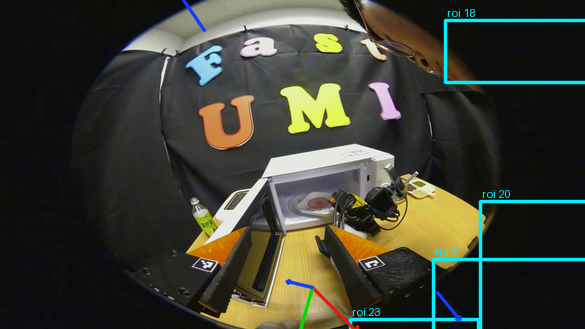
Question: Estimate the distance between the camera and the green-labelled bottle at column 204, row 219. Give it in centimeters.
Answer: 38.6 cm

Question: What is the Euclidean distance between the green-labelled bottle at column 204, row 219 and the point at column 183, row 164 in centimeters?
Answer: 44.6 cm

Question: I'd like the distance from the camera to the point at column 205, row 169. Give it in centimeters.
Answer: 66.5 cm

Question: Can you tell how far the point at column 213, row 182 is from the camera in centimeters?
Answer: 68.7 cm

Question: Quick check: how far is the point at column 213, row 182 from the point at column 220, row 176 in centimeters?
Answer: 5.9 cm

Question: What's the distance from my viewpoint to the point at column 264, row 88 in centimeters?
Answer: 63.9 cm

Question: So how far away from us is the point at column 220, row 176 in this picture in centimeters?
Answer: 68.9 cm

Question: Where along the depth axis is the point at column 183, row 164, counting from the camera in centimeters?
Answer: 63.6 cm

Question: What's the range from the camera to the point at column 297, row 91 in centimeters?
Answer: 66.2 cm

